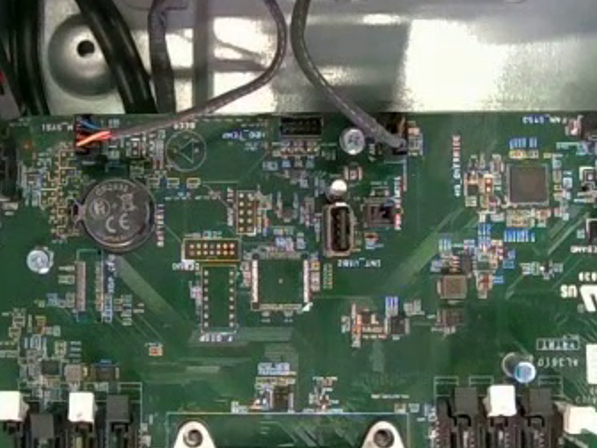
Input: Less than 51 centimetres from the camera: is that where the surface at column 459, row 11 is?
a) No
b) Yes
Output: b
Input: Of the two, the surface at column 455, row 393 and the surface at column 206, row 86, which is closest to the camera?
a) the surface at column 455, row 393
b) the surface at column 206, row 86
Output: a
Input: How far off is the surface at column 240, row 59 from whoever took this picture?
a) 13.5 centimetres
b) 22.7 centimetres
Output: b
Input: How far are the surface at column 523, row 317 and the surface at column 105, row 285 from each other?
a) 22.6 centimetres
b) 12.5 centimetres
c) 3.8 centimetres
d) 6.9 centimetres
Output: b
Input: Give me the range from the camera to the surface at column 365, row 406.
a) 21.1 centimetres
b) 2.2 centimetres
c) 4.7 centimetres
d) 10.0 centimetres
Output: a
